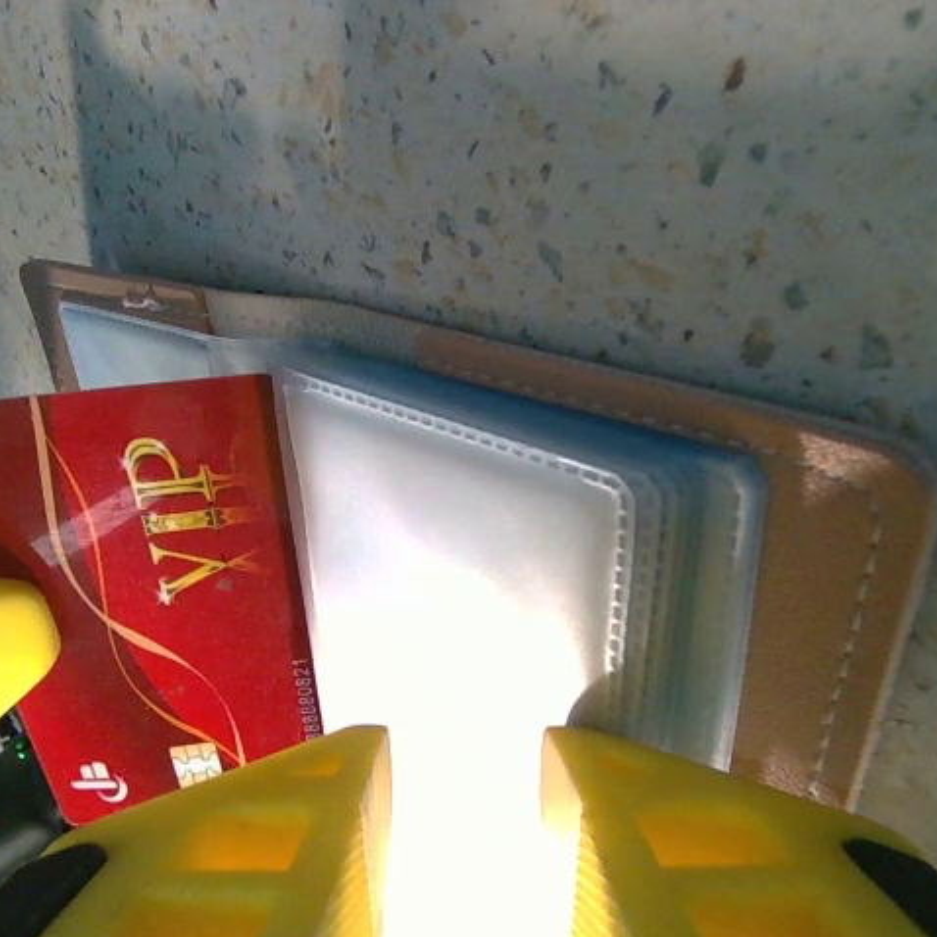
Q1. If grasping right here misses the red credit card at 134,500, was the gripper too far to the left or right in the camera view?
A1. right

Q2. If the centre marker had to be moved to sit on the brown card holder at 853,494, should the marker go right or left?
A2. right

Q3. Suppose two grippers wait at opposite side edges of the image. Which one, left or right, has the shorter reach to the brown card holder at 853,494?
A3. right

